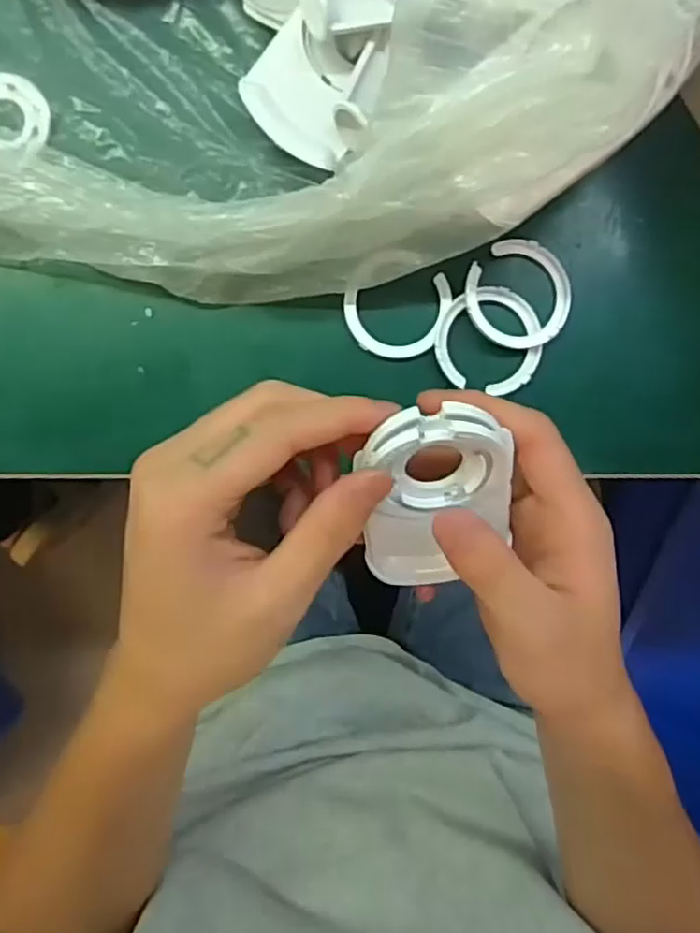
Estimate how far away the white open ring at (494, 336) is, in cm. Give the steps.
Edge pixels: (491, 285), (491, 396)
Actual span ≈ 5.2 cm
Span in pixels = 396 − 285 = 111 px
Focal length ≈ 680 px
Distance from the camera = focal length × actual span / span in pixels = 680 × 5.2 / 111 = 31.9 cm
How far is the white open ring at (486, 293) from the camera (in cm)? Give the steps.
Edge pixels: (517, 238), (517, 349)
Actual span ≈ 5.2 cm
Span in pixels = 349 − 238 = 111 px
Distance from the camera = focal length × actual span / span in pixels = 680 × 5.2 / 111 = 31.9 cm
